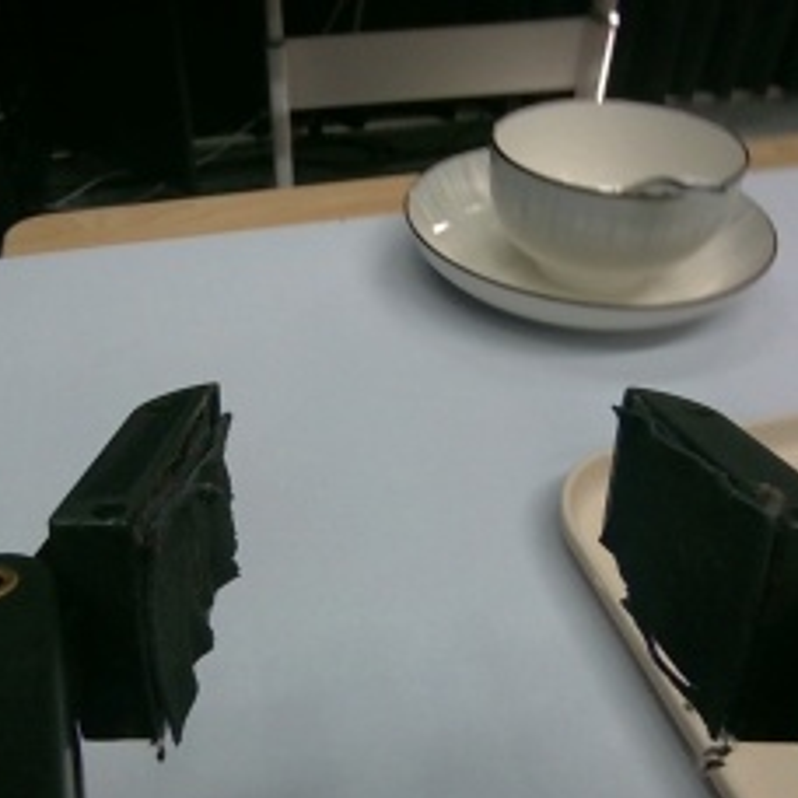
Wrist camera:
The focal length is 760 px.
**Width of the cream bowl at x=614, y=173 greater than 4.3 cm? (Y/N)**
Y.

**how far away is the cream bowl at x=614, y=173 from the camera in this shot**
15.5 in.

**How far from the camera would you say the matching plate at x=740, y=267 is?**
13.9 in.

